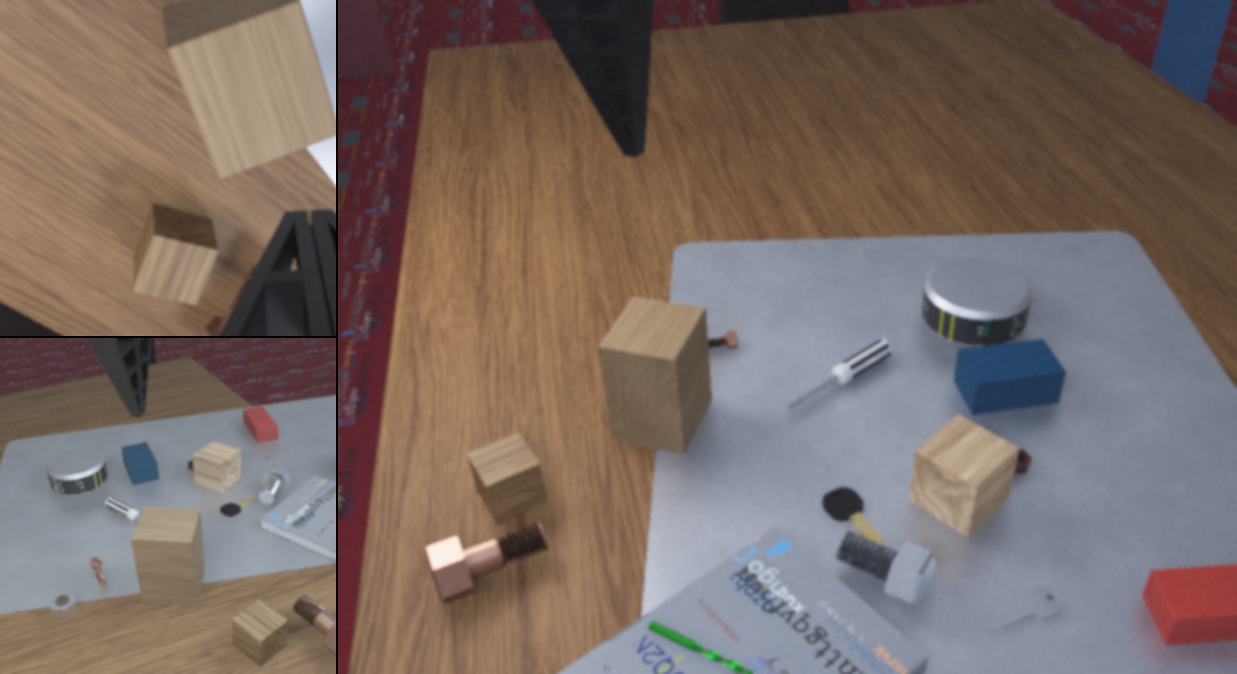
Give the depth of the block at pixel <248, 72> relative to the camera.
24.3 cm

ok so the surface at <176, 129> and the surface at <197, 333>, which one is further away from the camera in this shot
the surface at <197, 333>

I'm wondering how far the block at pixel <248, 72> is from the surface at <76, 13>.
11.1 cm

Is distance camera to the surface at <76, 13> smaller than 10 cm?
no

